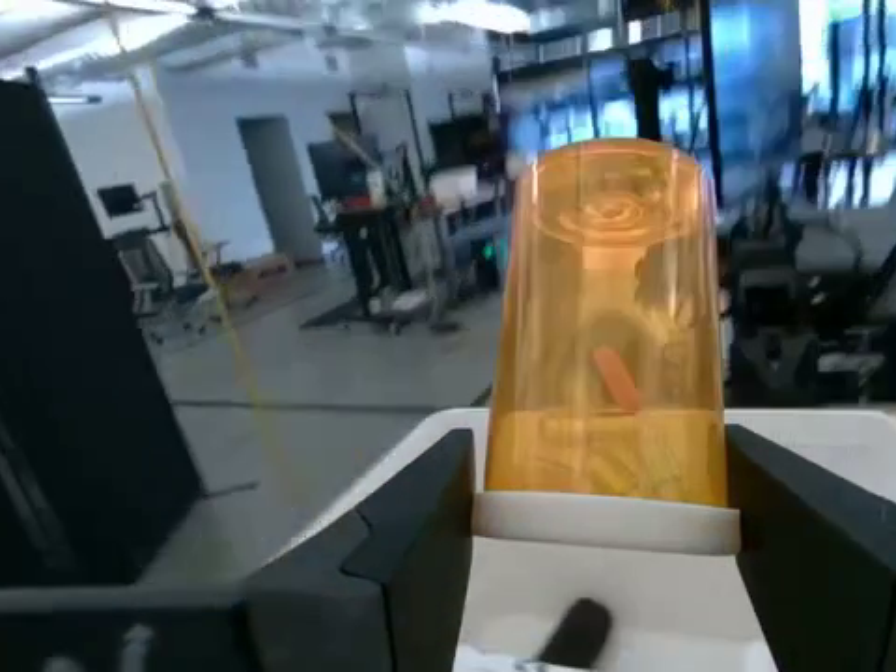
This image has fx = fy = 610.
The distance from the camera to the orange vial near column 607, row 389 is 10 cm.
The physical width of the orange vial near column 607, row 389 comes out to 4 cm.
